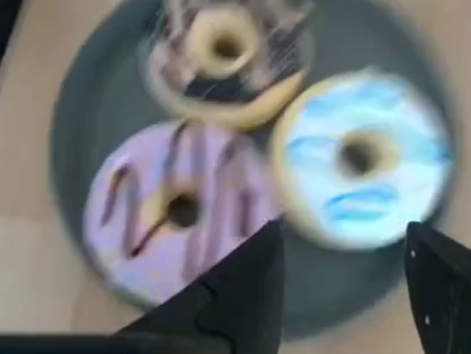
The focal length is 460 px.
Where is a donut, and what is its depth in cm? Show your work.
Pixel: (181, 202)
Endpoints: (94, 261), (250, 140)
Apparent span = √((250 - 94)² + (261 - 140)²) = 197 px
Real span ≈ 8.3 cm
Distance from the camera = focal length · real span / apparent span = 460 · 8.3 / 197 = 19.4 cm
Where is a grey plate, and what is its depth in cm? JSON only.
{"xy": [337, 281], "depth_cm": 22.0}
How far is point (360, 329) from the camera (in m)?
0.221
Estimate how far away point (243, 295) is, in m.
0.070
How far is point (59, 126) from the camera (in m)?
0.219
